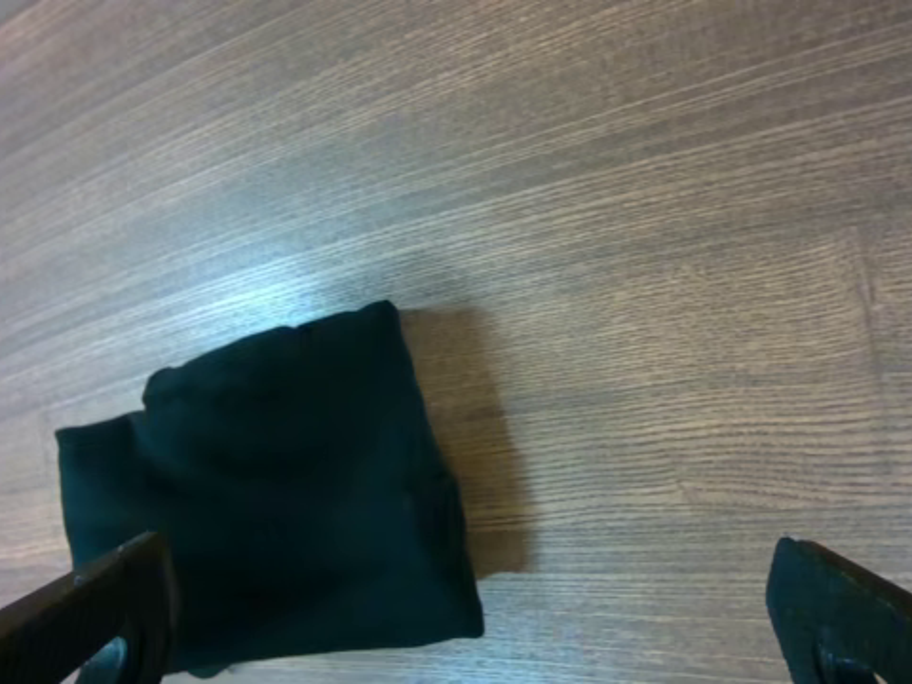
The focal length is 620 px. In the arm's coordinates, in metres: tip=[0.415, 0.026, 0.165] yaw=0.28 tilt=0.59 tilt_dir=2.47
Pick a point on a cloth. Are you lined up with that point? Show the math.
Cloth: pixel (274, 464)
Going straight down, the gripper lands at: (638, 439)
Error right in the picture ≈ -0.142 m
Error up in the picture ≈ -0.011 m
Picture right, in the arm's axes = (cos(yaw), sin(yaw)) = (cos(0.28), sin(0.28)) = (0.961, 0.276)
Picture up, in the arm's axes = (-sin(yaw), cos(yaw)) = (-0.276, 0.961)
Move = error right × picture right + error up × picture up = -0.142 × (0.961, 0.276) + (-0.011) × (-0.276, 0.961) = (-0.133, -0.050) m
Goal = tip + move = (0.415, 0.026) + (-0.133, -0.050) = (0.282, -0.024) m
Distance to move = √((-0.133)² + (-0.050)²) = 0.142 m
Lined up (within 0.02 m)? 0.142 ≥ 0.02, so no
